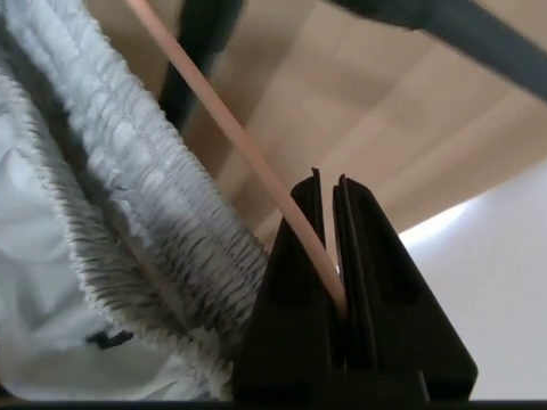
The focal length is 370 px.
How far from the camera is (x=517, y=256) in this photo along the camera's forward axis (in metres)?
0.762

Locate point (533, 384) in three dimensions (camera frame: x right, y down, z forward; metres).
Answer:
(0.524, 0.362, 0.699)

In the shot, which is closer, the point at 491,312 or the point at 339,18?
the point at 339,18

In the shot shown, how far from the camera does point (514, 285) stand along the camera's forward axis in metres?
0.761

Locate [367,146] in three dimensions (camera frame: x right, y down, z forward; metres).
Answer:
(0.195, -0.121, 0.754)

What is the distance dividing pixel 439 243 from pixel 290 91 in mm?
609

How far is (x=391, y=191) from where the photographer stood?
0.901 m

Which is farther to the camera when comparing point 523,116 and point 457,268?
point 457,268

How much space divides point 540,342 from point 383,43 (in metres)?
0.659

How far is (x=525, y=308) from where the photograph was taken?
73.3 cm

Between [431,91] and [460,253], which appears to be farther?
[460,253]

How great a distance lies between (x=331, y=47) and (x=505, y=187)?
1.829ft

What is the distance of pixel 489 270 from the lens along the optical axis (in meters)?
0.817

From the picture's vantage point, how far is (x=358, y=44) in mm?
537

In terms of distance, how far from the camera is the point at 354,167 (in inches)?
32.35

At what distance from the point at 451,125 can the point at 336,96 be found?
0.239 meters

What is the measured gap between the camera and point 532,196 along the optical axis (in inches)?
29.55

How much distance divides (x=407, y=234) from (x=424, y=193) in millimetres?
205

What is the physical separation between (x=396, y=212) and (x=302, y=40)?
59.4 centimetres

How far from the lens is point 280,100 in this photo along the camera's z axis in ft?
2.102

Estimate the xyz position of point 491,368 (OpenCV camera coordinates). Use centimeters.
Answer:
(48.5, 36.4, 78.1)
